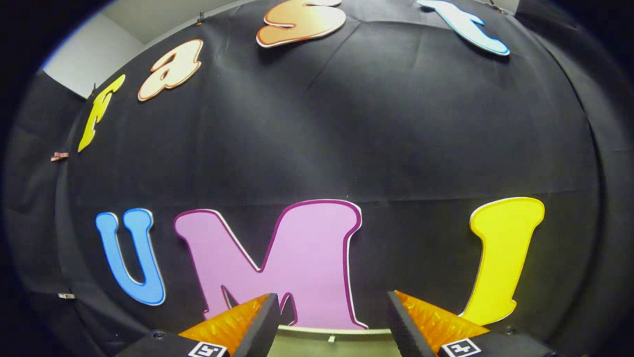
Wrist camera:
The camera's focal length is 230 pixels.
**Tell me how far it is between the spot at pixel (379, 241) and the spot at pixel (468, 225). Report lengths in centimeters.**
about 14.0 centimeters

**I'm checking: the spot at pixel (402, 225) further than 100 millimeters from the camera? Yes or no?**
yes

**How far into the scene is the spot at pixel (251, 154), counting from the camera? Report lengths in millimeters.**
about 353 millimeters

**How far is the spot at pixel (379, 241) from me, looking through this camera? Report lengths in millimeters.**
about 294 millimeters

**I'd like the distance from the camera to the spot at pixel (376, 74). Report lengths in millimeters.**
about 328 millimeters

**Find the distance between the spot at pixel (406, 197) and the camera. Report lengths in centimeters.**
about 29.2 centimeters

